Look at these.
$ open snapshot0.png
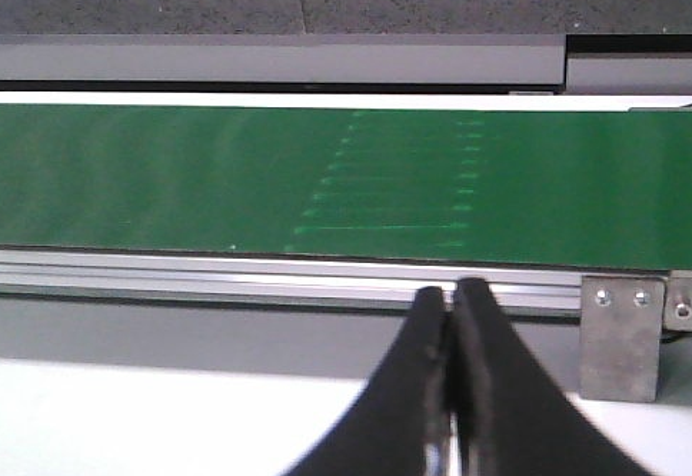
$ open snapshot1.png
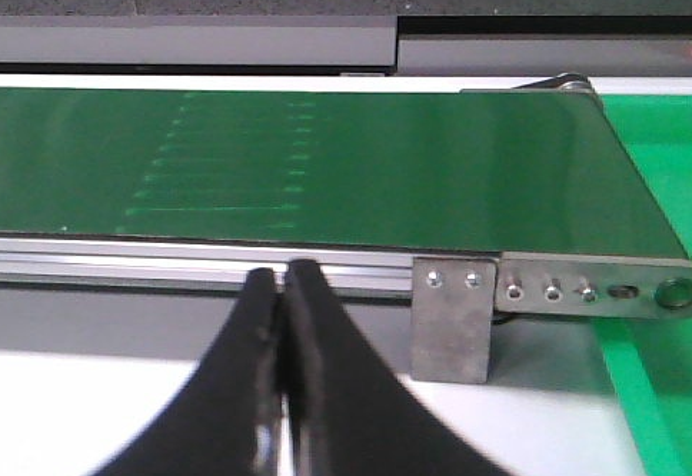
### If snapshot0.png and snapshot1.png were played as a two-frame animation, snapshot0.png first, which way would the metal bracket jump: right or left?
left

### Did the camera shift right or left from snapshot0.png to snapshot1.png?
right

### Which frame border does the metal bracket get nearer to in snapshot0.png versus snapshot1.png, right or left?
right

